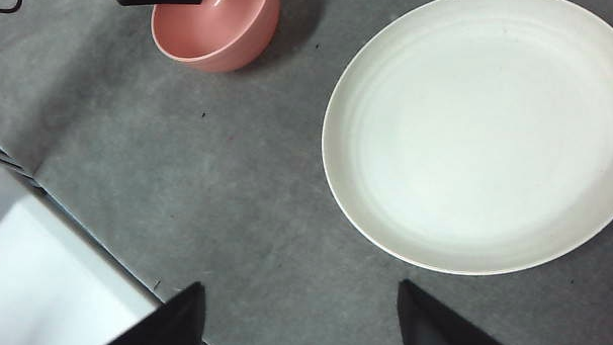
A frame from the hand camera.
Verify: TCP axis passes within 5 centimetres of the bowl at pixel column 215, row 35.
no
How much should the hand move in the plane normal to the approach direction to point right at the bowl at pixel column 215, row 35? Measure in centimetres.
left: 8.2 centimetres and up: 4.8 centimetres
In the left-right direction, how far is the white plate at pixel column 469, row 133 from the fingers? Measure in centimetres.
right: 11.9 centimetres
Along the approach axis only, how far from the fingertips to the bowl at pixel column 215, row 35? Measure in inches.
14.4 inches
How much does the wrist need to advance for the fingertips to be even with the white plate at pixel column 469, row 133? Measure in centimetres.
20.9 centimetres
